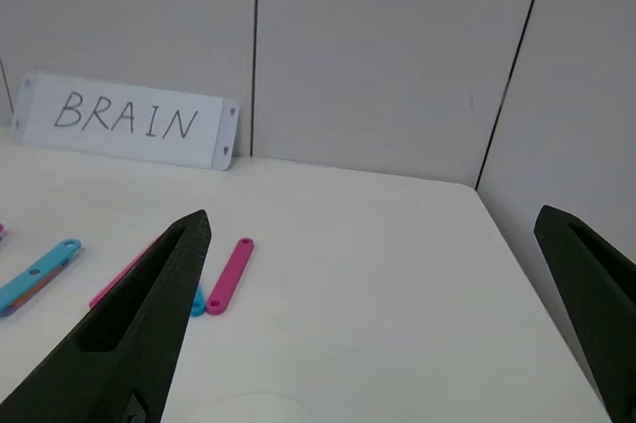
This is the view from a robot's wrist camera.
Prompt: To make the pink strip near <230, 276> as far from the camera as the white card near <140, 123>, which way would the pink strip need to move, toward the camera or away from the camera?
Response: Away from the camera

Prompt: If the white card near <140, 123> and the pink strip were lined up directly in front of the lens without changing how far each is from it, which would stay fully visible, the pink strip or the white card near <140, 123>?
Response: The pink strip

